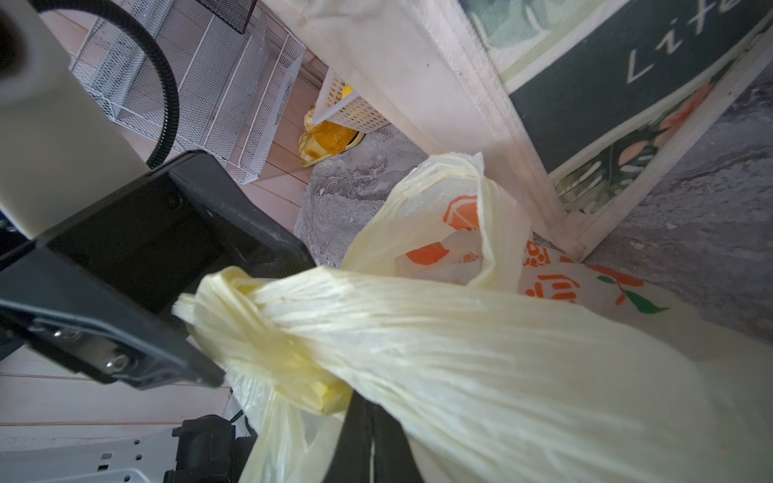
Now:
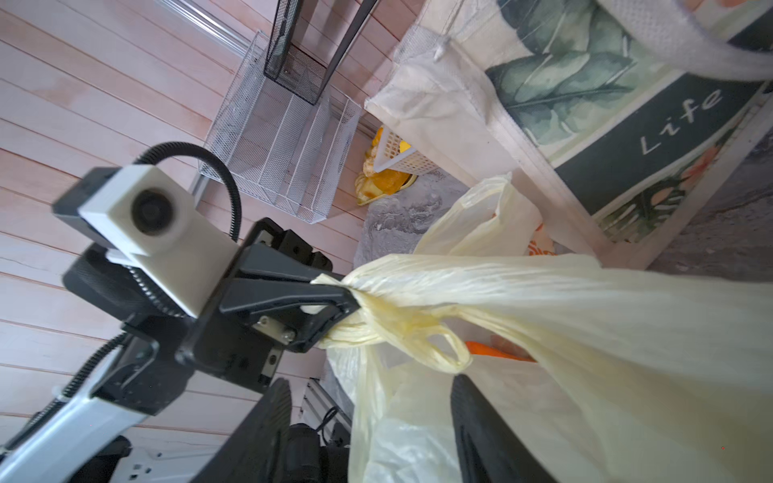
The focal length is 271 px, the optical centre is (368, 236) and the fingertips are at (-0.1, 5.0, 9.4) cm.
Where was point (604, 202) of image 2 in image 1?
[566, 155]
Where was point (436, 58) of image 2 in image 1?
out of view
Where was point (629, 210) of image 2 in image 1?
[592, 170]
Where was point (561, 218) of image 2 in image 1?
[511, 174]
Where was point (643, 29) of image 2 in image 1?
out of view
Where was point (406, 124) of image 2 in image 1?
[316, 27]
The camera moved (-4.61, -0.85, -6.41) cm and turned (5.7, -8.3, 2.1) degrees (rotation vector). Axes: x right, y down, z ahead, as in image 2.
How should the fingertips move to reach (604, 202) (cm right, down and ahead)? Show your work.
Same point in image 1: (566, 155)
Lens distortion: small
Corrected for the turn = (566, 155) rotated by (-5.7, 8.3, -2.1) degrees = (624, 167)
Parallax in y = 167 - 202 = -35 px
Pixels from centre = 167 - 236 = -69 px
Depth = (focal length * move down - pixels from centre * move ahead) / parallax = (271 * (-0.85) - (-69) * (-6.41)) / (-35) = (-230.35 - 442.29) / (-35) = -672.64 / (-35) = 19.2 cm
Right of the camera: about 16.9 cm
Down from the camera: about -2.3 cm
From the fingertips = (right, down, depth) - fingertips = (16.9, -2.3, 19.2) - (-0.1, 5.0, 9.4) = (17.0, -7.3, 9.8) cm
Is that point where the fingertips would close? no
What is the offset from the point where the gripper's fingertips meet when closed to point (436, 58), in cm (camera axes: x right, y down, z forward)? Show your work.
Same point in image 1: out of view, so can't triangulate
Depth: about 13.7 cm
Right of the camera: about 3.5 cm
Down from the camera: about -8.5 cm
From the fingertips = (right, down, depth) - fingertips = (3.5, -8.5, 13.7) - (-0.1, 5.0, 9.4) = (3.6, -13.5, 4.3) cm
Is that point where the fingertips would close? no
